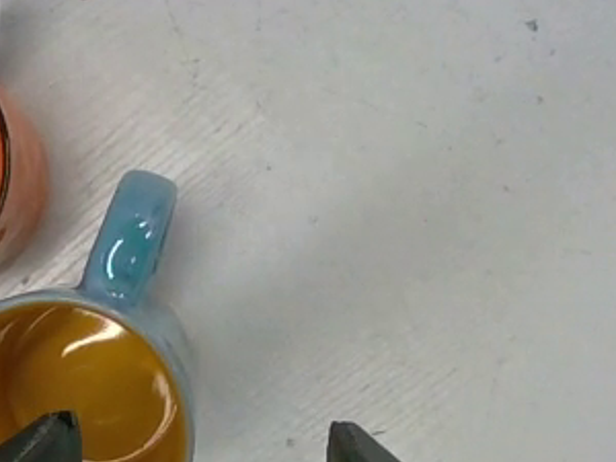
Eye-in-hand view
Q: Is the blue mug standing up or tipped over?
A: Standing upright
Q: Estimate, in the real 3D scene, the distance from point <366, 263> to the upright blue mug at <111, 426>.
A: 129 mm
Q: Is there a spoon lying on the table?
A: No, there is no spoon in view.
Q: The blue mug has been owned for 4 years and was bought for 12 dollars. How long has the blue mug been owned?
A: The blue mug has been owned for 4 years.
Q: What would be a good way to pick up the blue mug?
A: Grip it by the handle
